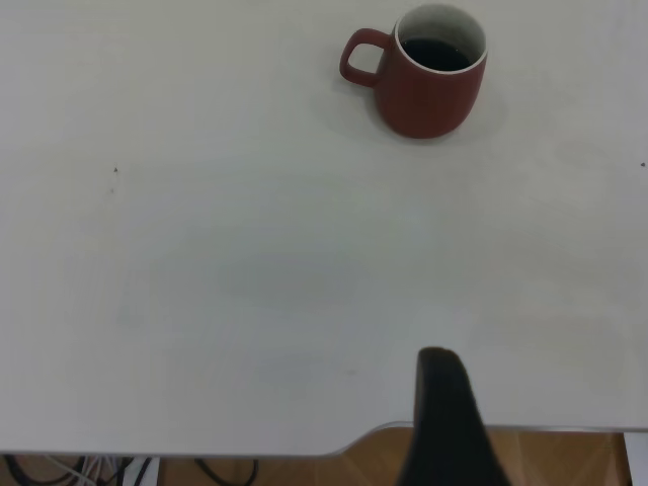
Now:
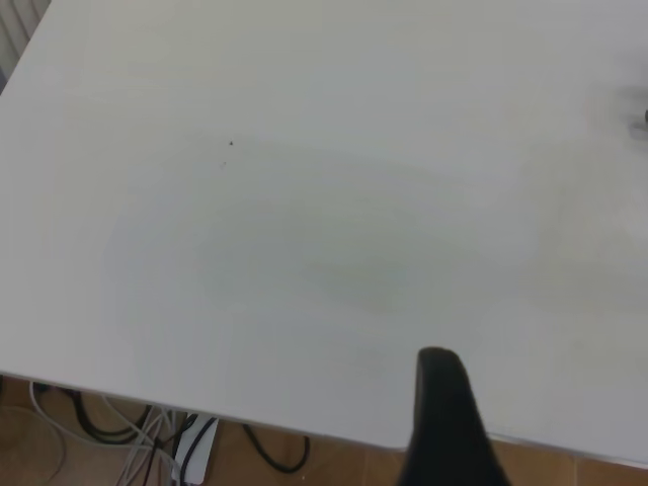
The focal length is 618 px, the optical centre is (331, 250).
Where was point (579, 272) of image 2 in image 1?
[478, 253]
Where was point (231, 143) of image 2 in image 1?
[116, 170]
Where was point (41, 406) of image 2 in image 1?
out of view
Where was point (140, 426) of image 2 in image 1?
[79, 470]
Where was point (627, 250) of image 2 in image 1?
[520, 225]
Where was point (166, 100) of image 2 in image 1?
[41, 133]
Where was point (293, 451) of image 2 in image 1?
[242, 467]
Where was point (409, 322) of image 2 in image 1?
[322, 326]
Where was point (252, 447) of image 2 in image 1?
[200, 470]
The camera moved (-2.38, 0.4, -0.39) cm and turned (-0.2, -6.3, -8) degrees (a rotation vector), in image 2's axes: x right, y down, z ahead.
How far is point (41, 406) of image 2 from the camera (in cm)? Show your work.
Match in image 1: out of view, so can't triangulate
Depth ≈ 156.6 cm
